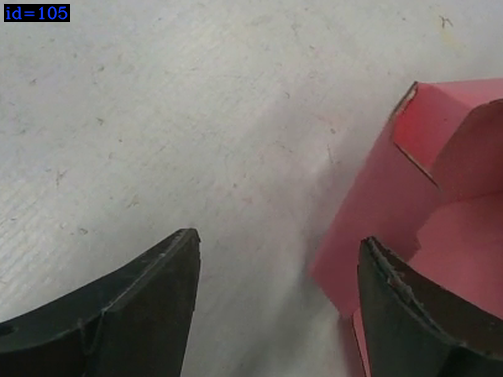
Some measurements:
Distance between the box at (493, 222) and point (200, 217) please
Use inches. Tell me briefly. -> Around 5.3 in.
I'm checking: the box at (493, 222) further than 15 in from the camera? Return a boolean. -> False
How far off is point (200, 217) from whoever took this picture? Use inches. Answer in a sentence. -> That's 7.3 in.
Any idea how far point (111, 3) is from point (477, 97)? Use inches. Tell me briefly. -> Approximately 5.4 in.
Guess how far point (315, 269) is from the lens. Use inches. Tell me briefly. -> 7.5 in from the camera.
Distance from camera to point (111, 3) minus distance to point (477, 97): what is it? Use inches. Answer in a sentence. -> It's 2.2 in farther away.
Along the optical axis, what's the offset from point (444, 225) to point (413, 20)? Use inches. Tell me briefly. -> Approximately 1.5 in.
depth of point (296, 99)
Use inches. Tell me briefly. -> About 8.3 in.
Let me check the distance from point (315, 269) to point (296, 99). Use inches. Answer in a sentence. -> I'd say 2.9 in.
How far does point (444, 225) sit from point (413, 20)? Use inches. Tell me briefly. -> About 4.3 in apart.
